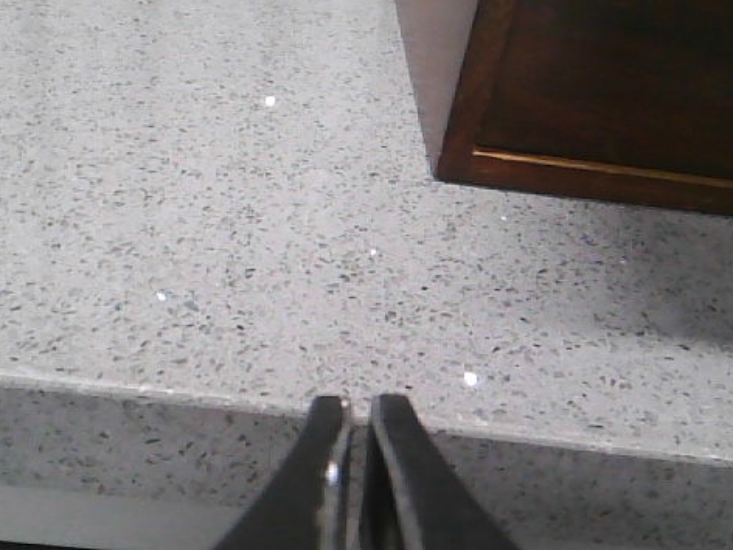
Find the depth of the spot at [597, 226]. 27.5cm
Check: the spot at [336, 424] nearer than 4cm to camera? No
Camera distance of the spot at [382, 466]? 9.6cm
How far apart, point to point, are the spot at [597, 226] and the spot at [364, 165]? 8.7cm
